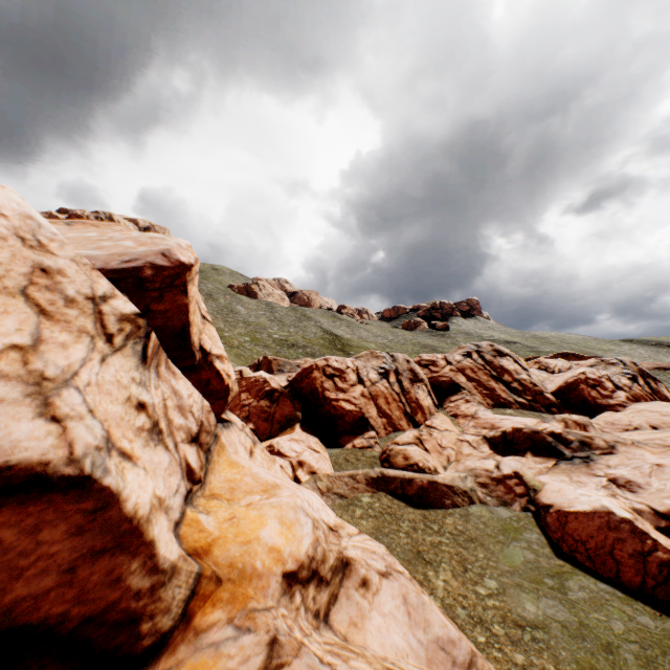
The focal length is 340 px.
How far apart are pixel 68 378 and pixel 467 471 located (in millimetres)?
23069

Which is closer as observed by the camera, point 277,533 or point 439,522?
point 277,533

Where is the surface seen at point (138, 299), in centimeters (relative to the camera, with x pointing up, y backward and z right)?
(125, -1193, -699)

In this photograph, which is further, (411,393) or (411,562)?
(411,393)

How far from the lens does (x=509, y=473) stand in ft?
70.9

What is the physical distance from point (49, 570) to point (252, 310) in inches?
2875

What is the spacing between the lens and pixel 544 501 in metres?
19.3

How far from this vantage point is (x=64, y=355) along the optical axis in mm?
6793

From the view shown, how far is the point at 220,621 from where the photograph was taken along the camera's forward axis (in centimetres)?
697

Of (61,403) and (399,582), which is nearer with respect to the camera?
(61,403)

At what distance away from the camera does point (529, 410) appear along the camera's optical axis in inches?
1459

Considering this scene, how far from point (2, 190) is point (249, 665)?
11.2 metres

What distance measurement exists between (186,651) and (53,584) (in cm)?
286

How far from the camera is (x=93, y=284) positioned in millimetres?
8258

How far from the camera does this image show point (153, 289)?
1216 centimetres

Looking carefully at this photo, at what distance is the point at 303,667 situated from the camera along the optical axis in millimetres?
6512

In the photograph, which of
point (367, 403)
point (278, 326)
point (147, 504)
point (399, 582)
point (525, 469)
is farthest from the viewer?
point (278, 326)

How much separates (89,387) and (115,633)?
4612 mm

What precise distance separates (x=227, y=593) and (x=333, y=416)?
2161cm

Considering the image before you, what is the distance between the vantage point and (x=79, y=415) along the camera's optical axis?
6.59 meters

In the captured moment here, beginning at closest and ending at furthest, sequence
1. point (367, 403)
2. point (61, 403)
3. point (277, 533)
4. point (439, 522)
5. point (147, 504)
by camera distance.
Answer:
point (61, 403)
point (147, 504)
point (277, 533)
point (439, 522)
point (367, 403)

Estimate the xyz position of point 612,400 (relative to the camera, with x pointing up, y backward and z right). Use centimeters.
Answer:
(-715, -3662, 3039)

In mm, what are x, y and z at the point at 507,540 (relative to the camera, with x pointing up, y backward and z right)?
(-10631, -17312, 8900)
